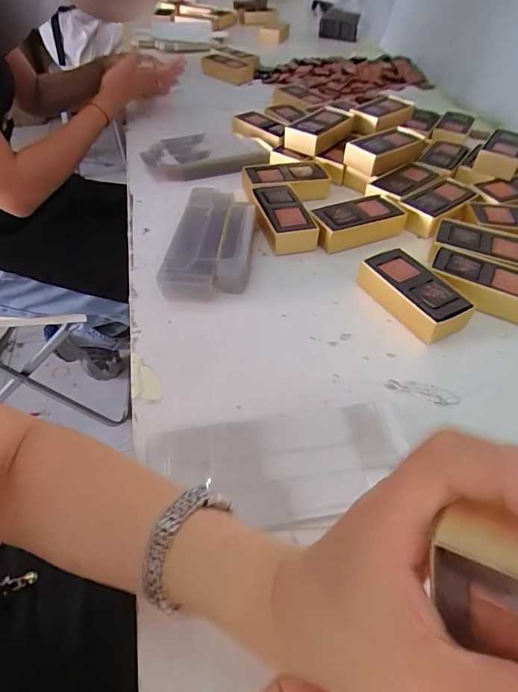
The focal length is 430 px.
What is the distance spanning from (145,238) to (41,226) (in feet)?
1.201

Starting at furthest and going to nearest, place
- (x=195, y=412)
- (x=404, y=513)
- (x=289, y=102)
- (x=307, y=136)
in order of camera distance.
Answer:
(x=289, y=102), (x=307, y=136), (x=195, y=412), (x=404, y=513)

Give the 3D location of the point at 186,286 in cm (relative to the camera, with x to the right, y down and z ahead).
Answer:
(-7.3, -6.1, 43.7)

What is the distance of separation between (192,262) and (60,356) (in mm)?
818

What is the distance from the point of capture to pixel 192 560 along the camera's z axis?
20.3 centimetres

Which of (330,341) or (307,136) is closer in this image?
(330,341)

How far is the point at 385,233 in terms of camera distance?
1.775ft

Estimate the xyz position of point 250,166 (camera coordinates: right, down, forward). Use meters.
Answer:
(-0.012, -0.254, 0.607)

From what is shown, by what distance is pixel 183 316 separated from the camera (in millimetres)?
440

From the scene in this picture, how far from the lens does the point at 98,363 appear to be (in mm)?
1187

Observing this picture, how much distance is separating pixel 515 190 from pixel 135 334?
0.548 metres

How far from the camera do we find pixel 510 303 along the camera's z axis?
1.454ft

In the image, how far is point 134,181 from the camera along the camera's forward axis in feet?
1.987

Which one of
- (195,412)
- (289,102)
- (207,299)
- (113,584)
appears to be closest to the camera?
(113,584)

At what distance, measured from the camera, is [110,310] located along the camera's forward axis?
0.860m

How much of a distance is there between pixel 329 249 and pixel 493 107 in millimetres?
663

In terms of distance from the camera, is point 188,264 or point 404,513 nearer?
point 404,513

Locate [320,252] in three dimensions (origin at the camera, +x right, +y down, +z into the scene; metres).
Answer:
(0.075, -0.114, 0.525)

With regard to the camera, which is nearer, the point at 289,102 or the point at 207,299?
the point at 207,299

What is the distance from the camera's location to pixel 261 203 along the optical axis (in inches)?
21.43

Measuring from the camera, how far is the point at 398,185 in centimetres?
58.2

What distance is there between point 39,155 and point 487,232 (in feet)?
1.989

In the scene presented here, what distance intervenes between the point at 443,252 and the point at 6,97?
0.741 m
